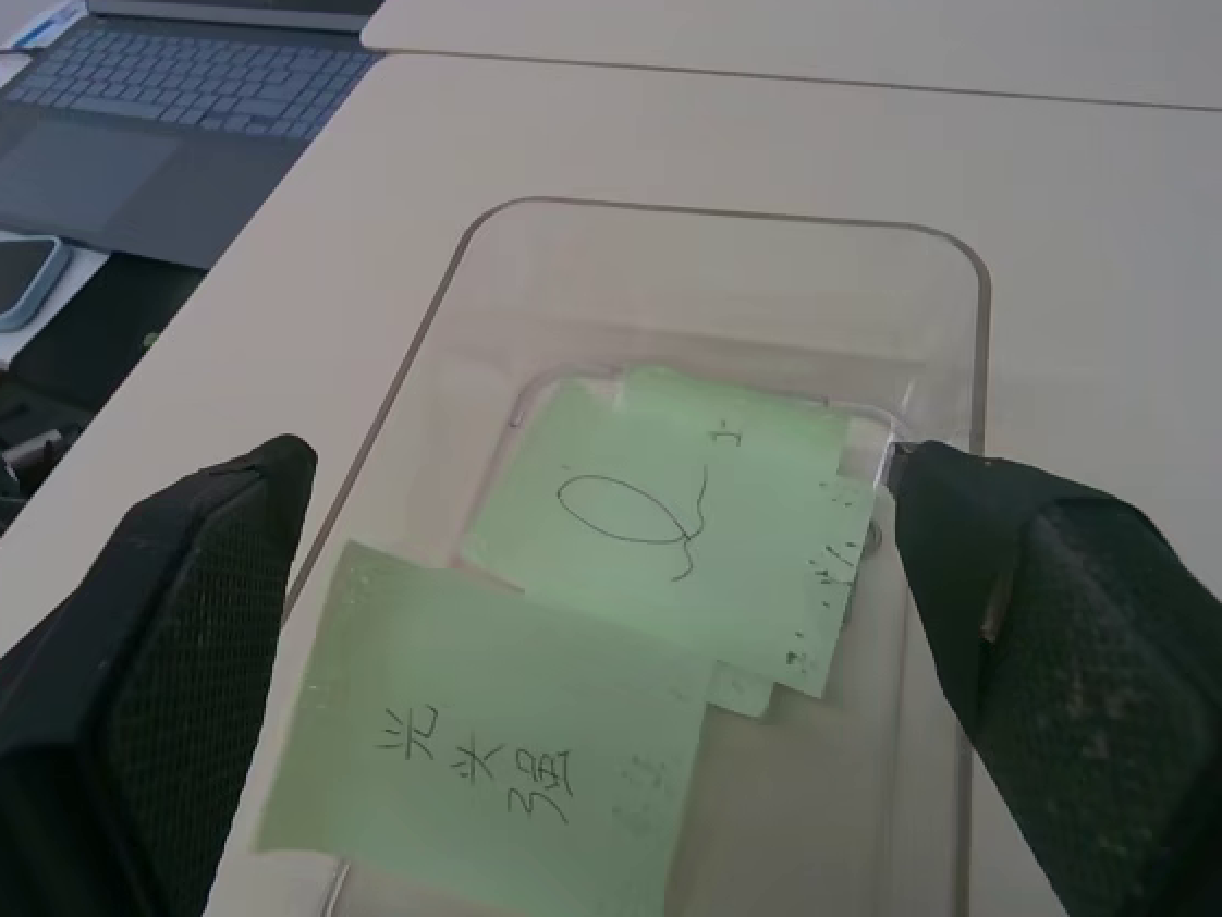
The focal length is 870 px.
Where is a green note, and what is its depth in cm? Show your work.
Pixel: (480, 746)
Endpoints: (303, 694), (687, 791)
Size in pixels = sqrt((687 - 303)^2 + (791 - 694)^2) = 396 px
Actual size: about 7.3 cm
Distance from the camera = focal length * actual size / size in pixels = 870 * 7.3 / 396 = 16.0 cm
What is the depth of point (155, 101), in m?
0.559
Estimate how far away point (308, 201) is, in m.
0.281
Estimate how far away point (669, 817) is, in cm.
14.7
